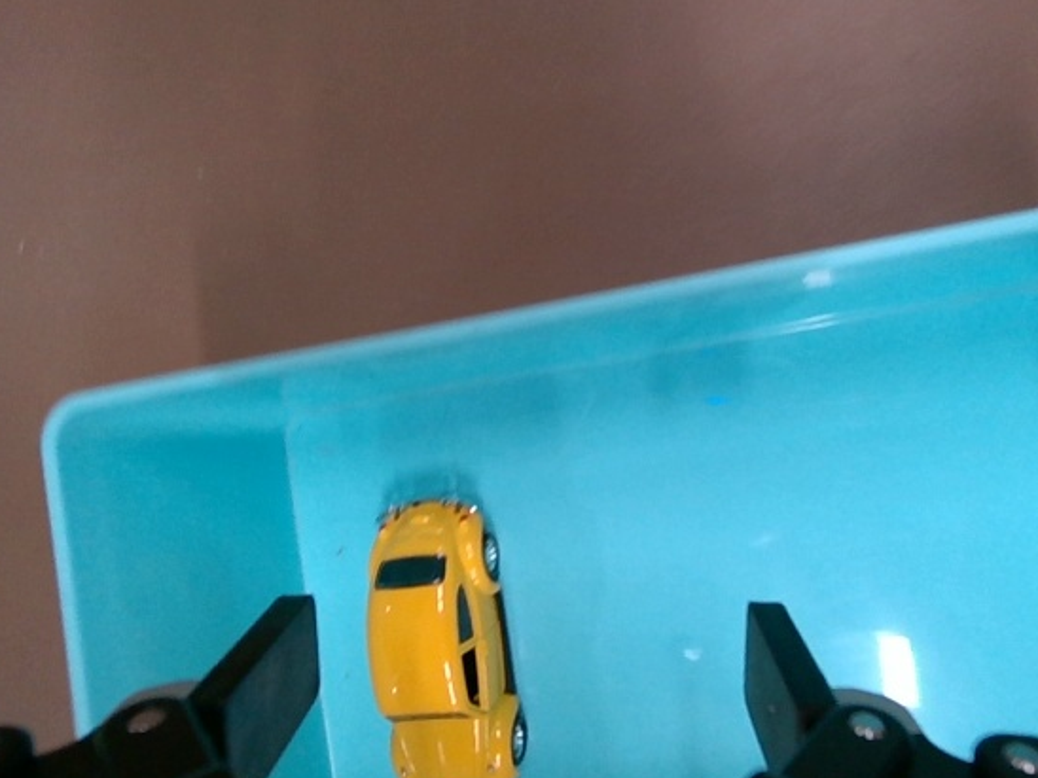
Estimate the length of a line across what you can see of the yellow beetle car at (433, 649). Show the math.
Physical span ≈ 5.0 cm
Edge pixels: (370, 659), (506, 638)
Span in pixels = √((506 - 370)² + (659 - 638)²) = 138 px
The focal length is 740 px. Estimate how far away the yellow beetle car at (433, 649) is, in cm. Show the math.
Distance from the camera = focal length · physical span / span in pixels = 740 · 5.0 / 138 = 26.8 cm
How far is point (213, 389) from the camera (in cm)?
21.0
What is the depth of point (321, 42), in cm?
30.3
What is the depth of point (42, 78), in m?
0.33
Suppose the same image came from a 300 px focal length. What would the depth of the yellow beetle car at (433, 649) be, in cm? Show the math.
Distance from the camera = focal length · physical span / span in pixels = 300 · 5.0 / 138 = 10.9 cm
